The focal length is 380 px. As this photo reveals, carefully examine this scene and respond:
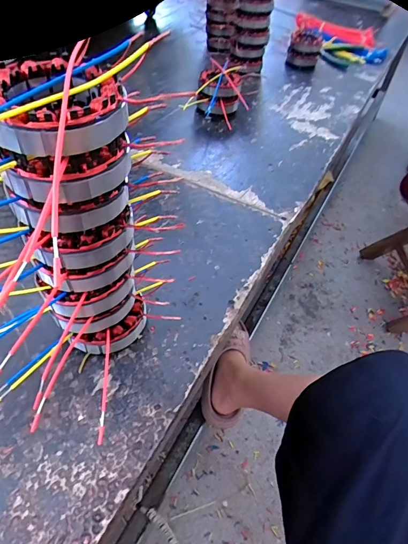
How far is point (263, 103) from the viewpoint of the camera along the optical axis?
849 millimetres

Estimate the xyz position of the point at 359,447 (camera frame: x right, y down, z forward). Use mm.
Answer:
(191, 217, 465)

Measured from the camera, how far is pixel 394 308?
115.0cm

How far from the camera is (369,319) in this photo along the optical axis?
43.52 inches

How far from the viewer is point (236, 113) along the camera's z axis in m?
0.80

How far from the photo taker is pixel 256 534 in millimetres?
756

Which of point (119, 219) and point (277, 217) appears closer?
point (119, 219)

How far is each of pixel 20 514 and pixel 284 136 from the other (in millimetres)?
709

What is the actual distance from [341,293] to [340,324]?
119mm

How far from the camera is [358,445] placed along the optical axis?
1.530 feet

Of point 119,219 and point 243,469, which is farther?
point 243,469

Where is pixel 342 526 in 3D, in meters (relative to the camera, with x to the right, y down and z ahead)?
(0.159, 0.292, 0.432)

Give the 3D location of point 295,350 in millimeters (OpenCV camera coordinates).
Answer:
(250, 217, 1032)

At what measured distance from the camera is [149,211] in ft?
1.82

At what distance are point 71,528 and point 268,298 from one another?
74.5 cm

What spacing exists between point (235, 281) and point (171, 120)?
44.3 centimetres

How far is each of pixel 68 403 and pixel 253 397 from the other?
38.6cm

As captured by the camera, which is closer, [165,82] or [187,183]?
[187,183]

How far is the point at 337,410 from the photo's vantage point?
0.52 meters

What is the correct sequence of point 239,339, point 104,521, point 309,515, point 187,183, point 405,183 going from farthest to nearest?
point 405,183, point 239,339, point 187,183, point 309,515, point 104,521

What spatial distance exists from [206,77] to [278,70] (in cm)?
33.1

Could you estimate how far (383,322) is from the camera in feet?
3.60

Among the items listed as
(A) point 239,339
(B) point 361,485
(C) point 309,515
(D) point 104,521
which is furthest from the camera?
(A) point 239,339
